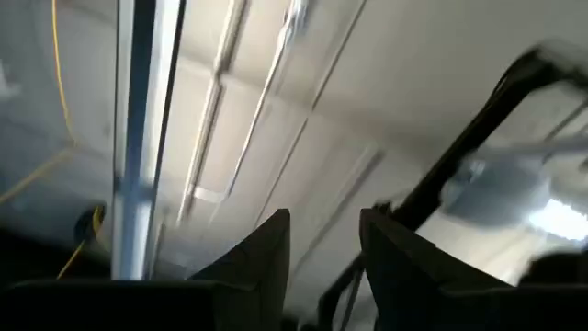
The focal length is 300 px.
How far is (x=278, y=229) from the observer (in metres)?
0.086

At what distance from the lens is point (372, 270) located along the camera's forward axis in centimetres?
9.1

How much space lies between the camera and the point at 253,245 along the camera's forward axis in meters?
0.074

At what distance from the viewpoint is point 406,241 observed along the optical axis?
77 millimetres

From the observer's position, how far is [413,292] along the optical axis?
67 millimetres

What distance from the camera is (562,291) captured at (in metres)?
0.035

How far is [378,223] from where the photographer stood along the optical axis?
0.298 feet

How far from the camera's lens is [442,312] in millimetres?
56

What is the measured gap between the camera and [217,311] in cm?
3.6
